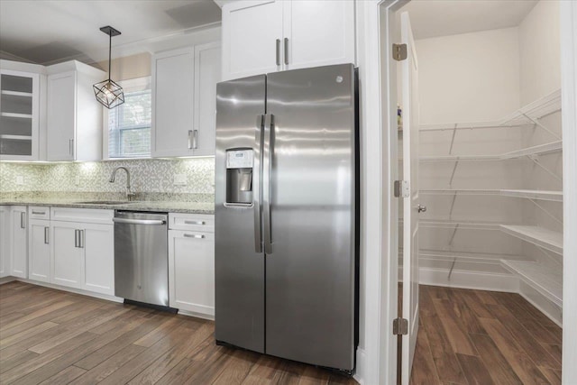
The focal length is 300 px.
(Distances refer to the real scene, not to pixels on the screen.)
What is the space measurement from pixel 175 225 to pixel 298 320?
53.0 inches

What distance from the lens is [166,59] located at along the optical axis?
2.99 m

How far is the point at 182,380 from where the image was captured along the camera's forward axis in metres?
1.73

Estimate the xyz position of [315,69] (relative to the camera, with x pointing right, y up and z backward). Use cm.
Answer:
(16, 73, -179)

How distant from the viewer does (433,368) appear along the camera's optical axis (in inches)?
73.0

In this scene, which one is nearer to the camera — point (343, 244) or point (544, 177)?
point (343, 244)

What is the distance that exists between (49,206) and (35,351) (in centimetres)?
164

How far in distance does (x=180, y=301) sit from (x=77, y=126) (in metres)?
2.44

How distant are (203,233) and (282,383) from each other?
4.06 ft

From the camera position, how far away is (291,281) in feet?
6.03

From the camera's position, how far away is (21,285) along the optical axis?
11.1ft

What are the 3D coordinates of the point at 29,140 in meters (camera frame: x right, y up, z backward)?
(-3.11, 0.63, -3.61)

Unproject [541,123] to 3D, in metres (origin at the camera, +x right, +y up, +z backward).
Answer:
(2.30, 0.62, -2.73)

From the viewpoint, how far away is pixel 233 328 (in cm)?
202

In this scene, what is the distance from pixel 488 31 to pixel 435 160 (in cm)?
148

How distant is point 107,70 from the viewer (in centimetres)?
379

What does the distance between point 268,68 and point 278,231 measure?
115cm

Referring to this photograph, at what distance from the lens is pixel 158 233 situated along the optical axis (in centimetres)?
259

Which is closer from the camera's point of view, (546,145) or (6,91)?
(546,145)

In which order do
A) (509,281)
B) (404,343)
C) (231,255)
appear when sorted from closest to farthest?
1. (404,343)
2. (231,255)
3. (509,281)

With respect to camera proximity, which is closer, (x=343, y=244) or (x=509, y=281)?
(x=343, y=244)

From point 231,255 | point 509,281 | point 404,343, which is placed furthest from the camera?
point 509,281

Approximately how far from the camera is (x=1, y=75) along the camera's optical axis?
136 inches
